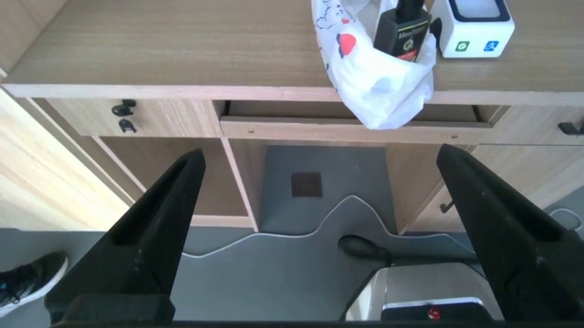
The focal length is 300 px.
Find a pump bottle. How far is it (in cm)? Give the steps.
Position in the image: (404, 33)
Edge pixels: (379, 17), (425, 34)
Apparent size = √((425 − 379)² + (34 − 17)²) = 49 px
Physical size ≈ 6.7 cm
Depth = focal length × physical size ÷ apparent size = 300 × 6.7 ÷ 49 = 41.0 cm
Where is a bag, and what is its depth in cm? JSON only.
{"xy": [379, 82], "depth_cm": 35.7}
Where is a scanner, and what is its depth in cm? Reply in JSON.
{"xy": [474, 26], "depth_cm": 44.7}
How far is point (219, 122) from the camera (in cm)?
55.1
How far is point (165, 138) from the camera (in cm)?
91.3
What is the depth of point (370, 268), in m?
0.99
